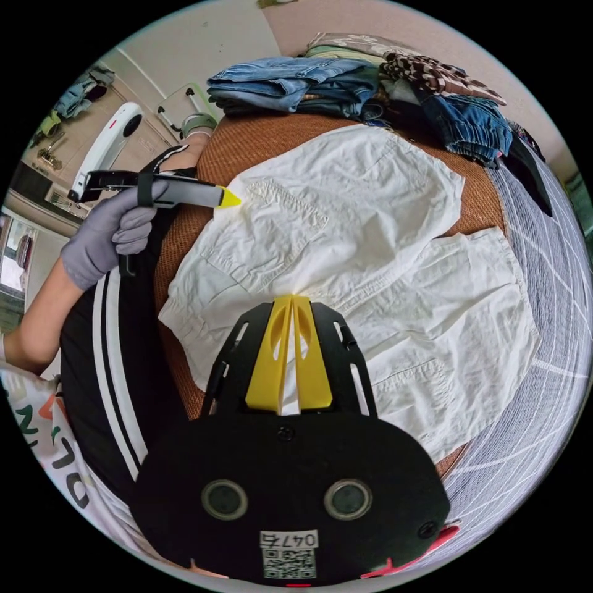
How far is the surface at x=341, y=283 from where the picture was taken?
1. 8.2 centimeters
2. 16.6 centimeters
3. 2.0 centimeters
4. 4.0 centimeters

2

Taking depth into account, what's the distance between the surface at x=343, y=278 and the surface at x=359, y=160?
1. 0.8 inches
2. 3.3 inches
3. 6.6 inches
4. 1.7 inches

3

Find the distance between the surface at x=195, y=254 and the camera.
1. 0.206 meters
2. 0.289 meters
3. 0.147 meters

1

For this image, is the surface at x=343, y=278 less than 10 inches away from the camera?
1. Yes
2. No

1

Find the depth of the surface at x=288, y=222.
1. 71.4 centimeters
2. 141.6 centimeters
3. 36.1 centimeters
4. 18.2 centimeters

4

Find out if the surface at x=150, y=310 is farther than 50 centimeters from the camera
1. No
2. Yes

1

